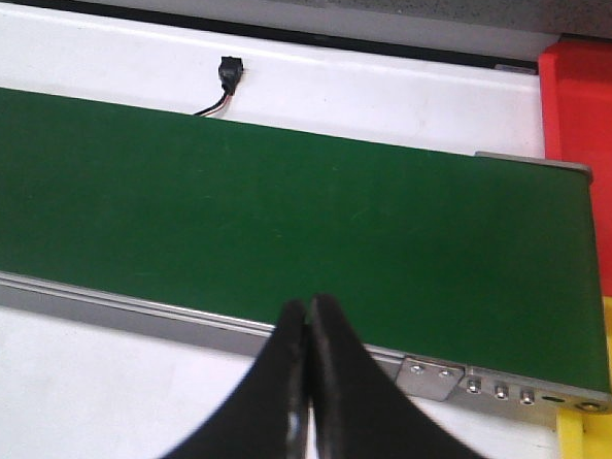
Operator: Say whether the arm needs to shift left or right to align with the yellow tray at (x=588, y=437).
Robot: Right.
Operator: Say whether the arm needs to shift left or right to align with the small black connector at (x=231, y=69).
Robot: Left.
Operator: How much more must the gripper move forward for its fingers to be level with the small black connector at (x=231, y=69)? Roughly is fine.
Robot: 41 cm.
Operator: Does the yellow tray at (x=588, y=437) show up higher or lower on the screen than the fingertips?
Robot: Lower.
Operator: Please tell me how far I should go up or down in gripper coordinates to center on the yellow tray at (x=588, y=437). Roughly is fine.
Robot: Down 18 cm.
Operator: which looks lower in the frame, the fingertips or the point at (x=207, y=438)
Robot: The point at (x=207, y=438).
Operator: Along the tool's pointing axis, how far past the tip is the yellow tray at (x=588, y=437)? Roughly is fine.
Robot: 15 cm.
